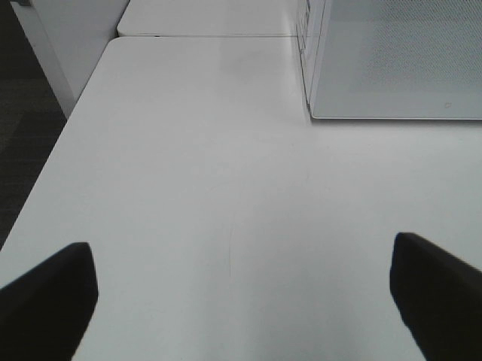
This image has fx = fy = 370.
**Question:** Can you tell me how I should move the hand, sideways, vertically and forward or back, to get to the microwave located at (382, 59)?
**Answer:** Right 0.178 m; up 0.030 m; forward 0.366 m.

